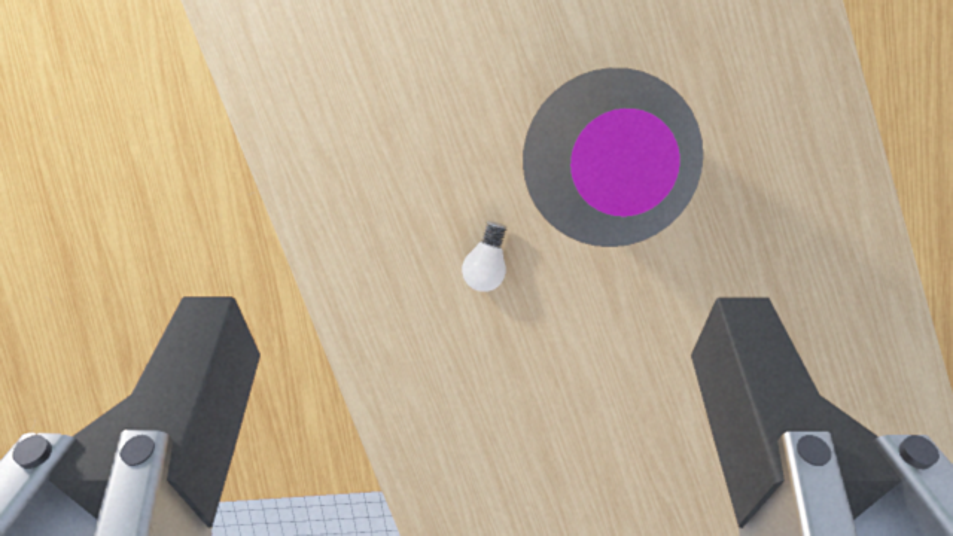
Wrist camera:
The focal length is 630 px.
Please estimate how far the bottle @ (612, 157) lies ahead of the gripper tips along its pointing axis.
Options: 6.1 inches | 2.8 inches

2.8 inches

Check whether the bulb @ (486, 259) sits less than 20 inches away from the jaw tips.
Options: Yes | No

Yes

Looking down the gripper's axis, how far ahead of the tips is the spot at pixel (644, 134)?
Options: 2.9 inches | 13.5 inches | 6.3 inches

2.9 inches

Which way should I jog the tool to line it up with the bottle @ (612, 157), left or right?
Options: right | left

right

